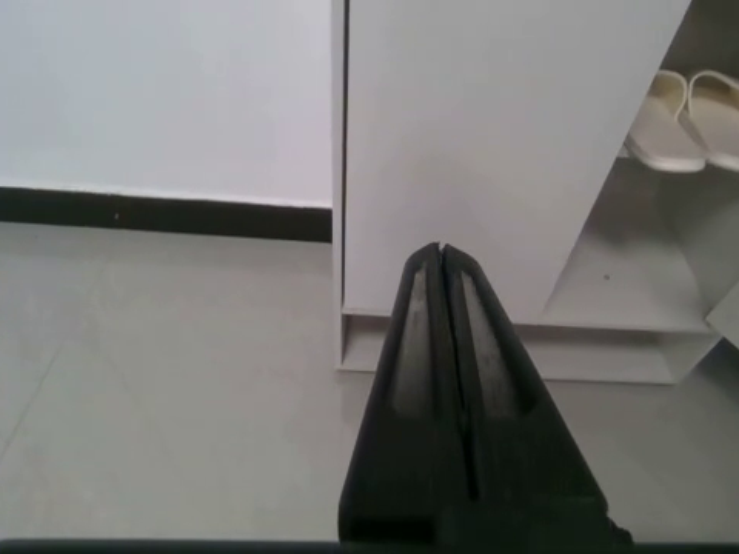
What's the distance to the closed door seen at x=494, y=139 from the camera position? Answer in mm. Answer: About 360 millimetres.
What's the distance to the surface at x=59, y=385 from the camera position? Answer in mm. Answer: About 561 millimetres.
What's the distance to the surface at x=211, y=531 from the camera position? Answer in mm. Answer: About 470 millimetres.
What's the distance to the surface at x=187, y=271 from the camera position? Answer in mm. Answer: About 671 millimetres.
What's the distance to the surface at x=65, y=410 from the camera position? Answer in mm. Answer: About 543 millimetres.
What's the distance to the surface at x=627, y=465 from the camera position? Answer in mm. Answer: About 536 millimetres.
